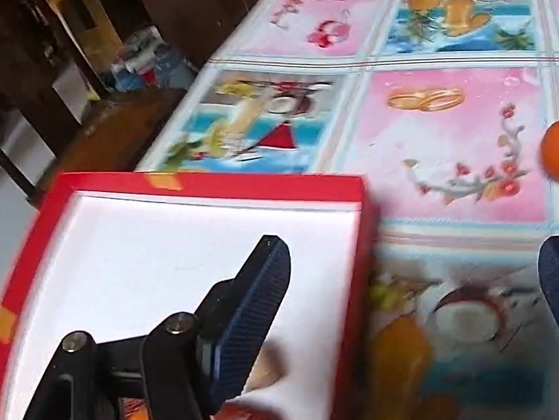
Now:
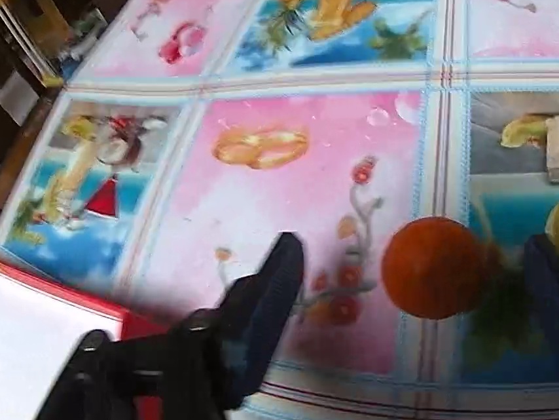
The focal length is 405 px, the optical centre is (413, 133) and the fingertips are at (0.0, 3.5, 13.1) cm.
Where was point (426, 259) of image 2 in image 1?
out of view
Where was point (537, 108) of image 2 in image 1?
out of view
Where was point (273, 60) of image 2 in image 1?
[421, 47]
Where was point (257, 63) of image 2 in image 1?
[407, 48]
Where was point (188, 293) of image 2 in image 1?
[384, 189]
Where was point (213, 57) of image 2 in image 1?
[365, 44]
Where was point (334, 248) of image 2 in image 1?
[496, 153]
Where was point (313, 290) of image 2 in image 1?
[486, 178]
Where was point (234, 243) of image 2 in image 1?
[418, 156]
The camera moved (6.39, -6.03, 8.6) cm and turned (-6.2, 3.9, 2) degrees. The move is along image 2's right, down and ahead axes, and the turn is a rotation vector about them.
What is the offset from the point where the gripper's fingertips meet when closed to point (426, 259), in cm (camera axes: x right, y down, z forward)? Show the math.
Same point in image 1: out of view, so can't triangulate
Depth by eye ≈ 11.6 cm
Right of the camera ≈ 0.4 cm
Down from the camera ≈ 3.8 cm
Offset = (right, down, depth) - fingertips = (0.4, 3.8, 11.6) - (0.0, 3.5, 13.1) = (0.4, 0.3, -1.5) cm
Would closing now pinch that exact spot? yes
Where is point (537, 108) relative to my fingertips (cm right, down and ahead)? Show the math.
Same point in image 1: out of view, so can't triangulate
Depth by eye ≈ 18.0 cm
Right of the camera ≈ 5.7 cm
Down from the camera ≈ -1.1 cm
Offset = (right, down, depth) - fingertips = (5.7, -1.1, 18.0) - (0.0, 3.5, 13.1) = (5.7, -4.6, 4.9) cm
Would closing now pinch that exact spot? no
